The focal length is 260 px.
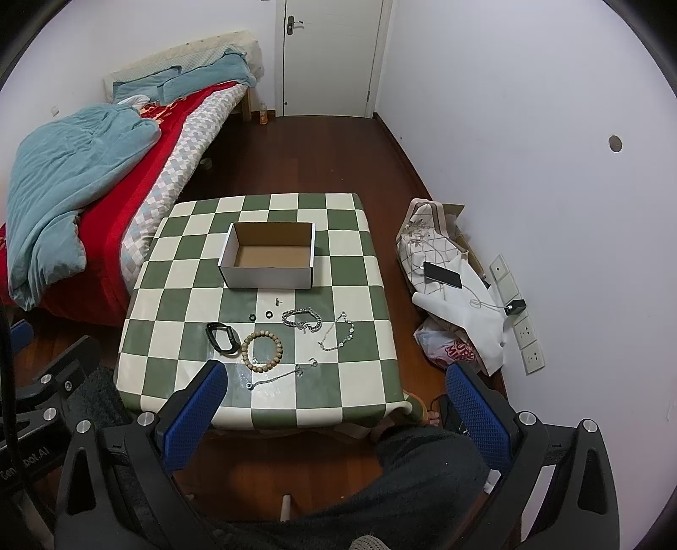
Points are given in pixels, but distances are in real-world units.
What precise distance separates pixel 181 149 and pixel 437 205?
3.464ft

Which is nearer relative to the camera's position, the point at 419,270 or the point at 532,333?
the point at 532,333

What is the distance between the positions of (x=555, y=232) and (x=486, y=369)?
19.30 inches

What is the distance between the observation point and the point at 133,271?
1.764 feet

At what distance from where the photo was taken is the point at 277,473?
2.112 feet

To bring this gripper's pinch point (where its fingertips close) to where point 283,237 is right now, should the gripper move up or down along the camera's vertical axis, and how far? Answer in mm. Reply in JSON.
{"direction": "up", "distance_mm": 146}

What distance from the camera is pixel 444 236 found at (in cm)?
101.4

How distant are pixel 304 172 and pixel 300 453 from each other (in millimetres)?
1481

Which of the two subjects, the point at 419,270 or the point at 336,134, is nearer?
the point at 419,270

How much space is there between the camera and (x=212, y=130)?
101.8 cm

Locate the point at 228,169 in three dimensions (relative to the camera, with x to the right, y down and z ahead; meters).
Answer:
(-0.719, -0.785, 1.499)

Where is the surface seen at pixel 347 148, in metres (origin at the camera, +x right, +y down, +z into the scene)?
(0.078, -1.024, 1.737)

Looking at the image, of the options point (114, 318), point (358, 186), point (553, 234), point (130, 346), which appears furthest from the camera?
point (358, 186)

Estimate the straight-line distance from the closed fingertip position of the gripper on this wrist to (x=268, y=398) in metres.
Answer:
0.329

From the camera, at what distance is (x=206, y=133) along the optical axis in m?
0.960

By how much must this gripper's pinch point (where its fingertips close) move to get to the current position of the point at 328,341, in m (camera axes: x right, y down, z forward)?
(-0.017, 0.061, 0.337)

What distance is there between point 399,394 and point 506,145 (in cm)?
90.9

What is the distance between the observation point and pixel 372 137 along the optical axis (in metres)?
1.902

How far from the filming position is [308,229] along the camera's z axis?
0.545m

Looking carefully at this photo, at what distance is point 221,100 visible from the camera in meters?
1.160

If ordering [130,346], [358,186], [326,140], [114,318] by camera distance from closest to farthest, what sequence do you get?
1. [130,346]
2. [114,318]
3. [358,186]
4. [326,140]

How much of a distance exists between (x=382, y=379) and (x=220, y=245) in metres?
0.461

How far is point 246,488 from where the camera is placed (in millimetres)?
600

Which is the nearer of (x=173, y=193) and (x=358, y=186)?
(x=173, y=193)

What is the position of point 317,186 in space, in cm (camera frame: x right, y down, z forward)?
(-10.8, -58.5, 143.3)

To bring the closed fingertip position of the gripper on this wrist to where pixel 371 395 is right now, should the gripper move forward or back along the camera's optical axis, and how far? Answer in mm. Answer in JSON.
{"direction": "forward", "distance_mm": 289}

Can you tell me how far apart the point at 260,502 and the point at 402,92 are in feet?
7.795
